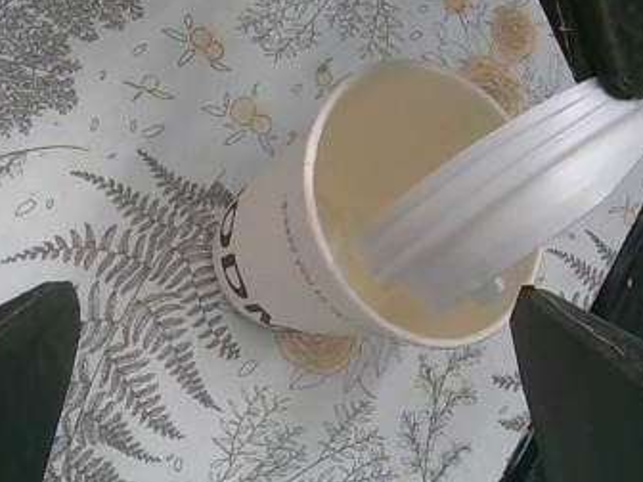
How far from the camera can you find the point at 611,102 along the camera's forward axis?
16.6cm

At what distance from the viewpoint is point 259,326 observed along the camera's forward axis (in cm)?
31.7

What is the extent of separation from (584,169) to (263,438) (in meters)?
0.194

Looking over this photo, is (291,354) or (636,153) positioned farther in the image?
(291,354)

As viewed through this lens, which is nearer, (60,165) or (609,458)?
(609,458)

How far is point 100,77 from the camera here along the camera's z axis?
0.304 meters

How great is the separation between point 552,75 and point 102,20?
0.231 metres

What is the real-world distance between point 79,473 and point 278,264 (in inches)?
4.71

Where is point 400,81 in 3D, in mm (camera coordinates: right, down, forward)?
(24, -48, 224)

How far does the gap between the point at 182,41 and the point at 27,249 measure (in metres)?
0.110

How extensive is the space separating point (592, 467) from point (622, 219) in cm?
31.4

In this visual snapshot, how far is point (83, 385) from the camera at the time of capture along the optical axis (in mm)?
286

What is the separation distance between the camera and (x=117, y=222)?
0.299 metres

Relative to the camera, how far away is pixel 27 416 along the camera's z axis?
0.407 ft

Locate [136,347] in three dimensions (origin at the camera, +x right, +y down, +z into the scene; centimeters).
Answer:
(-7.3, 4.2, 29.6)

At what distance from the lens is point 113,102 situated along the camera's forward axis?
0.305 m

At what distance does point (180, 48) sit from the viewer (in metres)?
0.319

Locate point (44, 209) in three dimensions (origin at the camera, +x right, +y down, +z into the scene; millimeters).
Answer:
(-108, -12, 289)

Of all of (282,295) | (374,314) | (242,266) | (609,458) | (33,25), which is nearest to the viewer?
(609,458)

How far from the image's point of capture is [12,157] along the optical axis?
28.7 centimetres

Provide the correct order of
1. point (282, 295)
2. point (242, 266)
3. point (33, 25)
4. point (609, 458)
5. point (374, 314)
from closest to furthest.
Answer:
1. point (609, 458)
2. point (374, 314)
3. point (282, 295)
4. point (242, 266)
5. point (33, 25)

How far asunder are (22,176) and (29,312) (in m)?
0.180

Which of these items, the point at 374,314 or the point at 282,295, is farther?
the point at 282,295
